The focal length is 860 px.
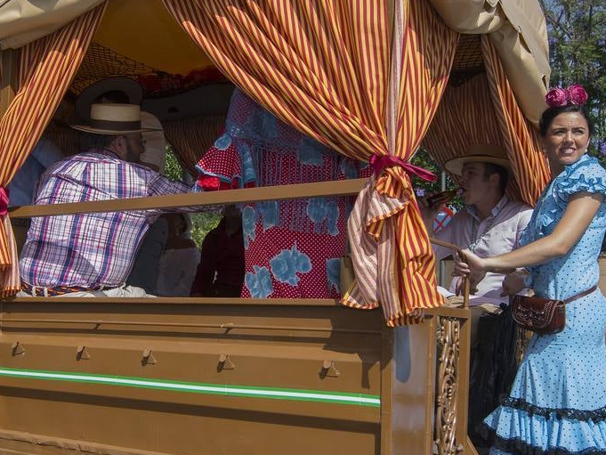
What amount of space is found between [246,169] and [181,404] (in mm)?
1064

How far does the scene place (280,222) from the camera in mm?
3491

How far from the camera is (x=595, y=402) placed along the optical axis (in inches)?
131

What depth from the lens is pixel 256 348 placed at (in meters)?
3.01

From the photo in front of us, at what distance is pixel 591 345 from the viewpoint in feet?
11.2

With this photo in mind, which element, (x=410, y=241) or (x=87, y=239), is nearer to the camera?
(x=410, y=241)

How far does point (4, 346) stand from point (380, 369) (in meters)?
1.80

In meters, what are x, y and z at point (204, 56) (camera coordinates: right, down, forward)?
(-0.65, -1.13, 5.67)

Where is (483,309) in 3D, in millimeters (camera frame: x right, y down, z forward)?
(801, 367, 3935)

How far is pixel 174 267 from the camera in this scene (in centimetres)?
552

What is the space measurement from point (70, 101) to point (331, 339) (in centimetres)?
392

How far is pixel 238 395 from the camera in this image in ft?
9.86

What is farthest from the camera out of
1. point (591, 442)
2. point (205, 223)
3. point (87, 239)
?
point (205, 223)

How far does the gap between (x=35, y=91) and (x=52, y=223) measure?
60cm

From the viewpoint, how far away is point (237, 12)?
10.6 feet

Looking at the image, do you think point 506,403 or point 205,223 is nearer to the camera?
point 506,403

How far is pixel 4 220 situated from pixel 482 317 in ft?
7.12

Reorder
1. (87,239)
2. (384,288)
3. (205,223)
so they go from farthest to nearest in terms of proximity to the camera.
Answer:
(205,223) → (87,239) → (384,288)

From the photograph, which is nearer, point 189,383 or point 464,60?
point 189,383

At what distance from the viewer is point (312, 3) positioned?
3066 millimetres

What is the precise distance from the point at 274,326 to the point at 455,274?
3.50 ft

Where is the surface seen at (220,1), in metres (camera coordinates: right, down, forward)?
(-0.32, -0.86, 3.28)

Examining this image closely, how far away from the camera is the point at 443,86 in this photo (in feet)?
10.9
